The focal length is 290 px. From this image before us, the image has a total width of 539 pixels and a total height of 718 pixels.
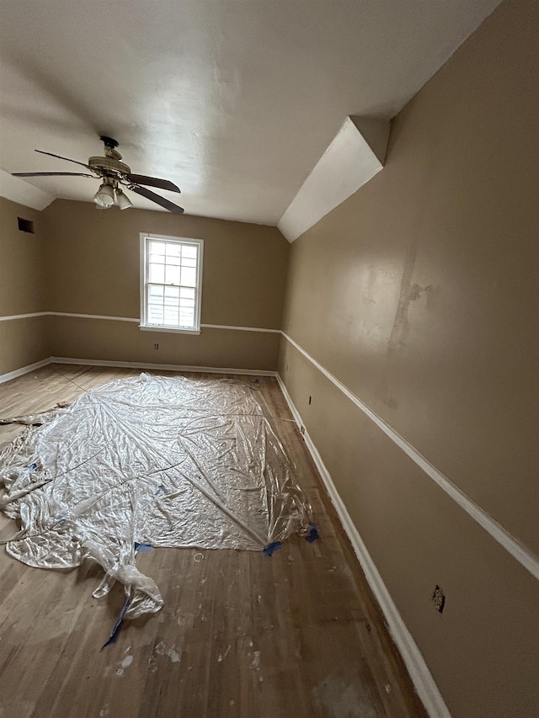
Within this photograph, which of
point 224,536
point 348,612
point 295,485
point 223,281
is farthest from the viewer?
point 223,281

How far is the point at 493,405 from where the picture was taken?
0.95m

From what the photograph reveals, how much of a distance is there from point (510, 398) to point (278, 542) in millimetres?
1502

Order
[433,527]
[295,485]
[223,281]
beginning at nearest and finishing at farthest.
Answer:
[433,527], [295,485], [223,281]

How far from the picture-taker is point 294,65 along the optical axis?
1.46m

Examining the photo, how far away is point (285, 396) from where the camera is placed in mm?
4348

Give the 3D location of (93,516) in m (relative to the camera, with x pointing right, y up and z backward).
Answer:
(-1.09, -0.97, -1.81)

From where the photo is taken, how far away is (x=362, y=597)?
1.51 meters

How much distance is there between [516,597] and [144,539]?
5.65 ft

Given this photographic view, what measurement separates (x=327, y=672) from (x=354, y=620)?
28 centimetres

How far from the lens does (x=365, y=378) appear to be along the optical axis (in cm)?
186

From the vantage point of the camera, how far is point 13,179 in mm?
3516

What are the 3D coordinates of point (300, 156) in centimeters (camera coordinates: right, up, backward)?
(25, 166, -240)

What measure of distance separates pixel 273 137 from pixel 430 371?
6.60ft

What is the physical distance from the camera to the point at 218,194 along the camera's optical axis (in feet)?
11.6

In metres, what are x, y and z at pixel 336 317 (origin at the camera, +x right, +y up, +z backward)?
(0.57, 0.35, -2.47)

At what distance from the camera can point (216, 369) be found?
5.24m

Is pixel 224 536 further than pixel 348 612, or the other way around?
pixel 224 536

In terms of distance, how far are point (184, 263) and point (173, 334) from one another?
4.00ft

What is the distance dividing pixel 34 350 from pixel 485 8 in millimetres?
5706

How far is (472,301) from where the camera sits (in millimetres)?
1065

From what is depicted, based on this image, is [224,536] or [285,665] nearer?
[285,665]

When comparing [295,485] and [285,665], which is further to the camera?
[295,485]
